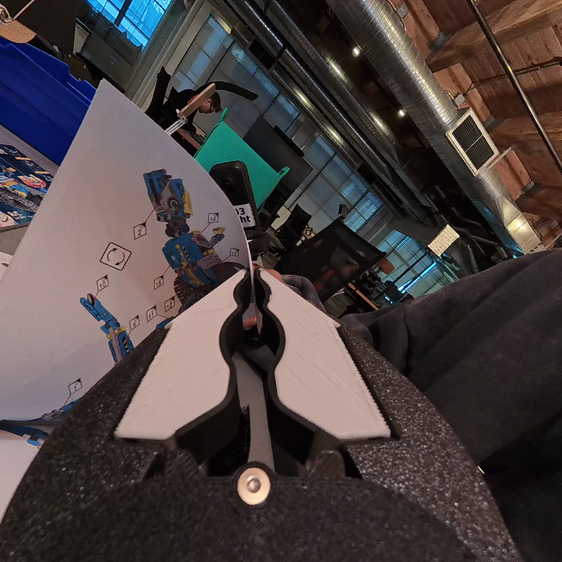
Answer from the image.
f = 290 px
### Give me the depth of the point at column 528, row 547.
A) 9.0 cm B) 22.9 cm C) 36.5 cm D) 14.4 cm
B)

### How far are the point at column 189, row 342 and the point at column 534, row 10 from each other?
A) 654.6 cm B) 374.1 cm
B)

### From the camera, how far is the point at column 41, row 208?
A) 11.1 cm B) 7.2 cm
A)

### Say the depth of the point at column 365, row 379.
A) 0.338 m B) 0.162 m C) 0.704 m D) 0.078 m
D)

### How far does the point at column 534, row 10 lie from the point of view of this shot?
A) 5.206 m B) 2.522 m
B)

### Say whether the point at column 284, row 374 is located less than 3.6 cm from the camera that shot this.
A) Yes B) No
B)

